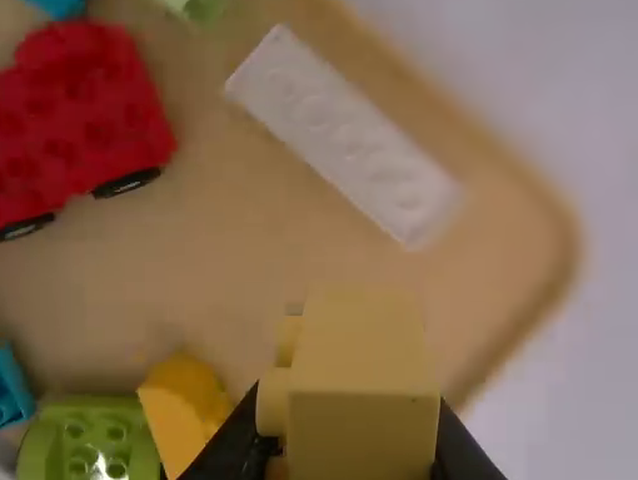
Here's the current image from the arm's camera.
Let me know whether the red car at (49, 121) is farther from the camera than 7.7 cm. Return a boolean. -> true
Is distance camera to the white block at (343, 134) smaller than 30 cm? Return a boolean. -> true
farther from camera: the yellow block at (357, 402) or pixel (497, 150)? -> Probably pixel (497, 150).
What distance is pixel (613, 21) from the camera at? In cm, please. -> That's 18.2 cm.
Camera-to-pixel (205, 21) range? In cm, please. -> Pixel (205, 21) sits about 18.7 cm away.
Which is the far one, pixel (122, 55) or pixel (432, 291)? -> That would be pixel (432, 291).
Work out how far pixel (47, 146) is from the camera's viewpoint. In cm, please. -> Pixel (47, 146) sits about 18.4 cm away.
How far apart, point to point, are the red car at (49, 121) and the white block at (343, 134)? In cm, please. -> It's about 11.0 cm.
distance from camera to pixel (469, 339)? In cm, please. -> Roughly 20.8 cm from the viewpoint.
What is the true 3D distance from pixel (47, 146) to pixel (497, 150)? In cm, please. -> Roughly 17.3 cm.
